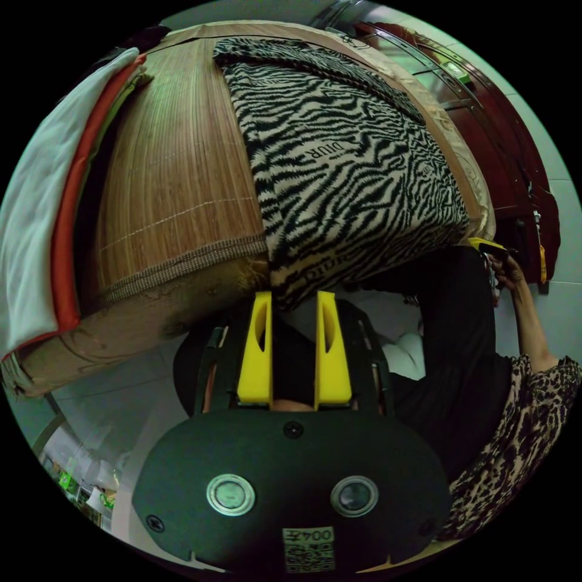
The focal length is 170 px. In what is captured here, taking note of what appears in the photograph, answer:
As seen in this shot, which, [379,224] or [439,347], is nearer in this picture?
[379,224]

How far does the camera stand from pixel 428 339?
0.425 meters

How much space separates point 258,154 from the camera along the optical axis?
145mm

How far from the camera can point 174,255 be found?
0.412 feet

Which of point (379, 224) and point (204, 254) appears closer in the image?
point (204, 254)

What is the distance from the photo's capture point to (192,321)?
181 mm

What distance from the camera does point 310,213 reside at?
0.533 feet

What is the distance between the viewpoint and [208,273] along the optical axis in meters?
0.143

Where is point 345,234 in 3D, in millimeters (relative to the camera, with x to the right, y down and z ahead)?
(58, -69, 177)

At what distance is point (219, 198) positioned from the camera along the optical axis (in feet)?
0.441

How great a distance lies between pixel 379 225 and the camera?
0.196 m

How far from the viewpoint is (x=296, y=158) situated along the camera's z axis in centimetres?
16.0

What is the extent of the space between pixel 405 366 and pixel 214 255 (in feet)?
1.641

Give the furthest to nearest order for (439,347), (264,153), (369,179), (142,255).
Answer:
(439,347) → (369,179) → (264,153) → (142,255)

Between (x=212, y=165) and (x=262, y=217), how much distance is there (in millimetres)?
79

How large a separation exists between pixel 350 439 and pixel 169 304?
0.179 m

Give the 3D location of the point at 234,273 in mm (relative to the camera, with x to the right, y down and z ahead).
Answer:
(-55, -22, 157)

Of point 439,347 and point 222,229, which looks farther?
point 439,347

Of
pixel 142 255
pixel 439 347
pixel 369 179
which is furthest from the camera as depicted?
pixel 439 347

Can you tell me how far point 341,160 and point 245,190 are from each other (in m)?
0.139

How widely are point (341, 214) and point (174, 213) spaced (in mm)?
171

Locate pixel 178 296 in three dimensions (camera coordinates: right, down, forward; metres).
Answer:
(-0.110, 0.000, 0.144)

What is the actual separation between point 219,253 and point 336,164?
0.598ft
